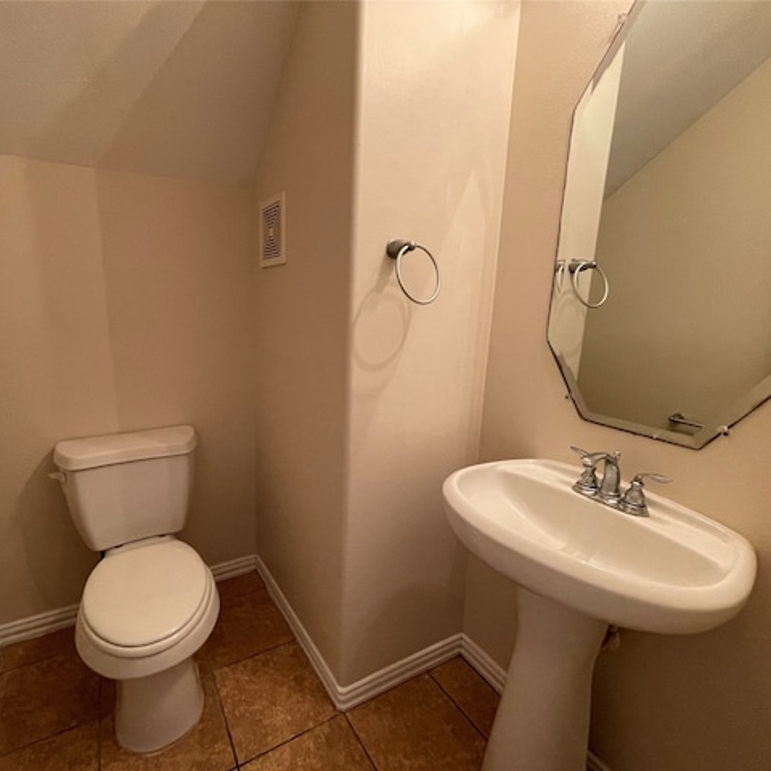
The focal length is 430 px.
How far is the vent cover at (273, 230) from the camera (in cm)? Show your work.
Endpoints: (273, 196), (273, 266)
Real size ≈ 23.5 cm
Apparent size = 266 − 196 = 70 px
Depth = focal length × real size ÷ apparent size = 430 × 23.5 ÷ 70 = 144.4 cm
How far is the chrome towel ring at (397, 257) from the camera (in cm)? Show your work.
Endpoints: (401, 238), (426, 305)
Real size ≈ 17.9 cm
Apparent size = √((426 − 401)² + (305 − 238)²) = 72 px
Depth = focal length × real size ÷ apparent size = 430 × 17.9 ÷ 72 = 106.9 cm
